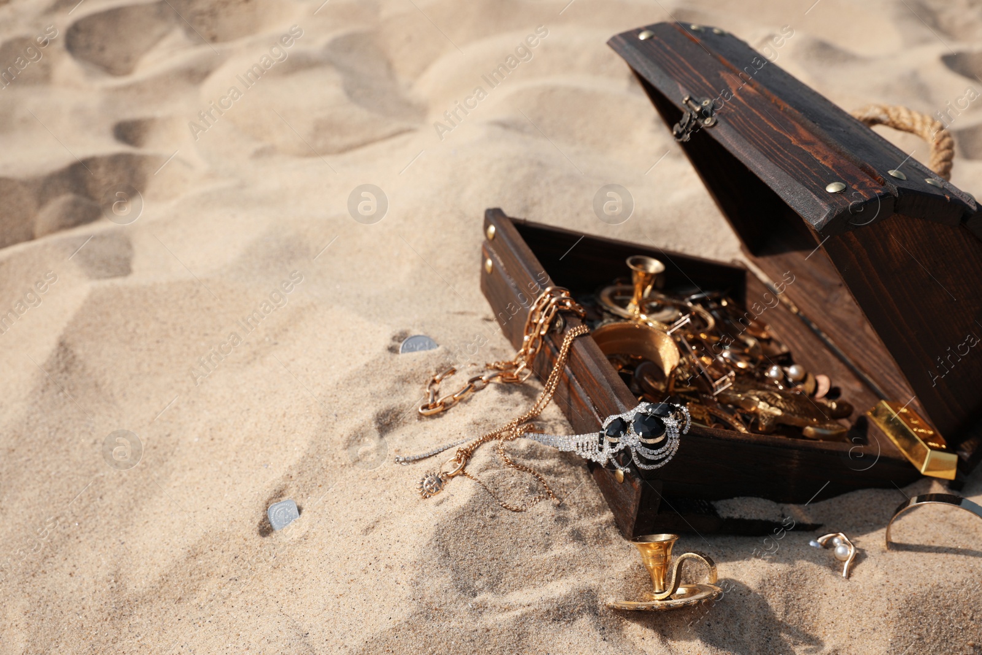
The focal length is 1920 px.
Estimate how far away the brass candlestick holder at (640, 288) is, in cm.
158.3
